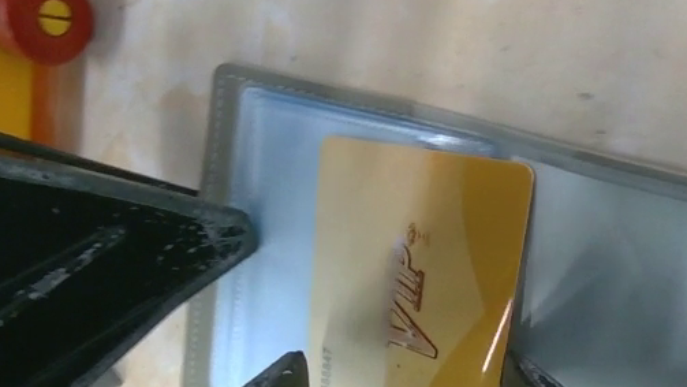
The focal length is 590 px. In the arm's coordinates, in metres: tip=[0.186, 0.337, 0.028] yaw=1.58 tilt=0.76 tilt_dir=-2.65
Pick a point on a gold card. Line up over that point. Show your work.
Gold card: pixel (422, 209)
Going straight down, the gripper lands at: (412, 357)
Offset right in the image: about 0.002 m
Offset up in the image: about 0.038 m
Image right, in the arm's axes = (cos(yaw), sin(yaw)) = (cos(1.58), sin(1.58)) = (-0.009, 1.000)
Image up, in the arm's axes = (-sin(yaw), cos(yaw)) = (-1.000, -0.009)
Move = offset right * image right + offset up * image up = 0.002 * (-0.009, 1.000) + 0.038 * (-1.000, -0.009) = (-0.038, 0.002) m
Target = tip + move = (0.186, 0.337) + (-0.038, 0.002) = (0.148, 0.339) m
Distance to move = sqrt((-0.038)^2 + 0.002^2) = 0.038 m
Already lined up (within 0.02 m)? 0.038 >= 0.02, so no
